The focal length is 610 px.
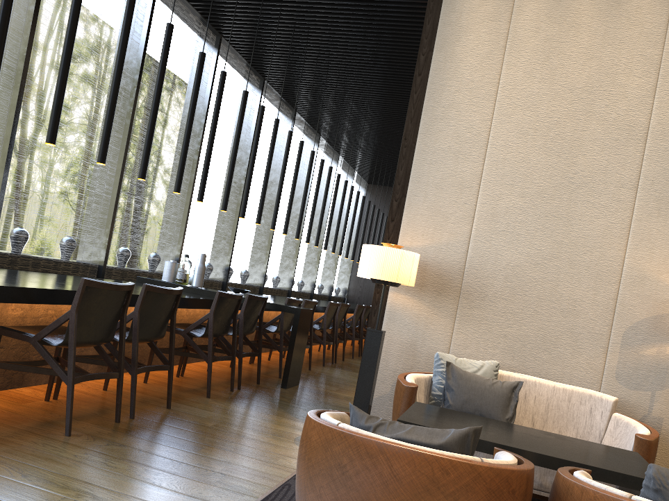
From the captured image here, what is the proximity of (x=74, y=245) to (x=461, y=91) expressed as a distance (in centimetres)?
404

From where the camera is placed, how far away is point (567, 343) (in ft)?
12.8

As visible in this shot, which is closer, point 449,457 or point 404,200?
point 449,457

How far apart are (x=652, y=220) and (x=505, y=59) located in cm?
142

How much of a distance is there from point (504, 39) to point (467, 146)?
29.7 inches

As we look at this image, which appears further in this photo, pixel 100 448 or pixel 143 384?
pixel 143 384

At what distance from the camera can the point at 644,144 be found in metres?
3.92

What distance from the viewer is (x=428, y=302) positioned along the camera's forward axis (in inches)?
164

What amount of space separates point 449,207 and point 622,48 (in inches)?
57.7

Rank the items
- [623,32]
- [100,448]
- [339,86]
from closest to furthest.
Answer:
[100,448] < [623,32] < [339,86]

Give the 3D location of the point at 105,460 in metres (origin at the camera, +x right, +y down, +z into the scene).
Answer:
(-1.10, 1.00, 2.88)

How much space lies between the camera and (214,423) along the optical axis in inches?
155

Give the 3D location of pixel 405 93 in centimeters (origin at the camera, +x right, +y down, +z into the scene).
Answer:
(102, -226, 902)

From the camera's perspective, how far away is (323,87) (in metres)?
9.39

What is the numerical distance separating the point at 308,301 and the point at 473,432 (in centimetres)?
507

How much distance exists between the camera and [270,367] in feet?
22.4

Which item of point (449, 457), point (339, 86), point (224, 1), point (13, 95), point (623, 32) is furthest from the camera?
point (339, 86)

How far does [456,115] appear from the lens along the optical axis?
4249 millimetres

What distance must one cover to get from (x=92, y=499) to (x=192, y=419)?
60.6 inches

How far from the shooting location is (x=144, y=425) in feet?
11.8

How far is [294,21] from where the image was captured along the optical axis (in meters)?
7.23

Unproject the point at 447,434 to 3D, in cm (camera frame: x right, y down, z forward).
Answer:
(34, 56, 182)

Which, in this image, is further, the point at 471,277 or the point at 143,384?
the point at 143,384
